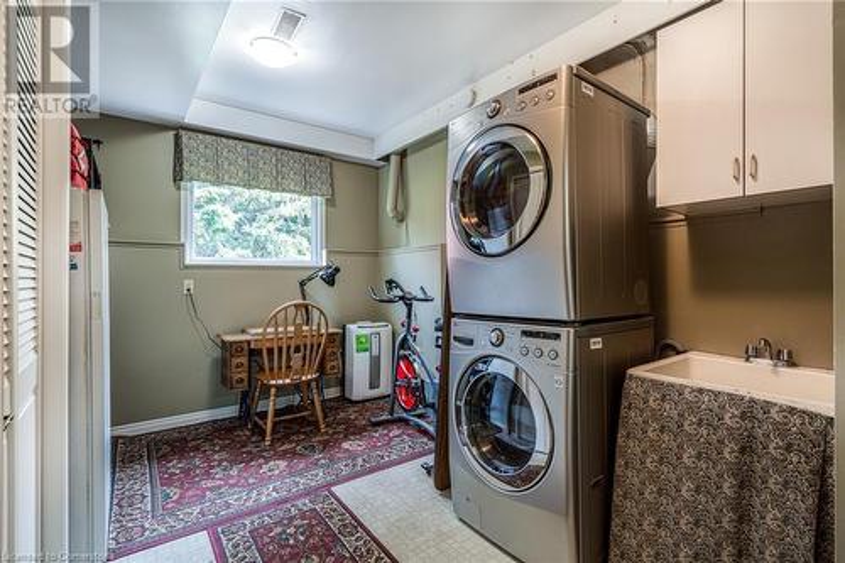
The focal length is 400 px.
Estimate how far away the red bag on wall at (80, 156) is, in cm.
151.7
